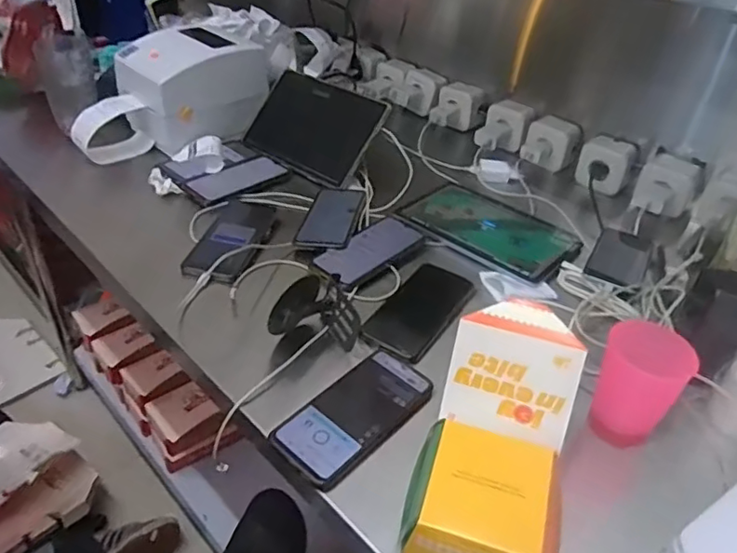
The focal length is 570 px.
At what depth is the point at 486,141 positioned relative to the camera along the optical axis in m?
1.115

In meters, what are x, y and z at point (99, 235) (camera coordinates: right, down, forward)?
(-0.515, -0.081, 1.083)

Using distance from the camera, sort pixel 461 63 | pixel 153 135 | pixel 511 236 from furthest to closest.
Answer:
pixel 461 63 > pixel 153 135 > pixel 511 236

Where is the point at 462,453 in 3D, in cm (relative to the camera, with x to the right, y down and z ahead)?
(7.5, 14.0, 45.8)

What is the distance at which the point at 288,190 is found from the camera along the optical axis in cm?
94.0

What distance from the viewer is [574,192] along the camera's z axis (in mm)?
1111

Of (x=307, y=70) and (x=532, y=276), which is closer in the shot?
(x=532, y=276)

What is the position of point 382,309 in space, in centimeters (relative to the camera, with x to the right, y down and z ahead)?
(1.8, 4.1, 72.2)

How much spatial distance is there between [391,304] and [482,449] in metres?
0.295

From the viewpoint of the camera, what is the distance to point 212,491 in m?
1.259

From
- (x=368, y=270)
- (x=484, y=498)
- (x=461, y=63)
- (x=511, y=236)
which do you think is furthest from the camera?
(x=461, y=63)

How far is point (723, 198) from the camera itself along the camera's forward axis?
924 mm

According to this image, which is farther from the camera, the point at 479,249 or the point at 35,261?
the point at 35,261

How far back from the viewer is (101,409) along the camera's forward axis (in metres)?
1.854

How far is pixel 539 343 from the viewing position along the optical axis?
0.485m

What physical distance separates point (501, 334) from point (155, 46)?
86.5 cm

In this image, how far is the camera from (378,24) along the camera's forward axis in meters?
1.496

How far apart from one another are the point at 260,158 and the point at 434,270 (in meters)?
0.410

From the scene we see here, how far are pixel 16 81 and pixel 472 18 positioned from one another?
1.060m

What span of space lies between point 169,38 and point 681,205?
955 mm

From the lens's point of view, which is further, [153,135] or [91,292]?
[91,292]

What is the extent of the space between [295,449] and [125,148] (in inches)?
29.05

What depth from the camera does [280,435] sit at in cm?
55.6
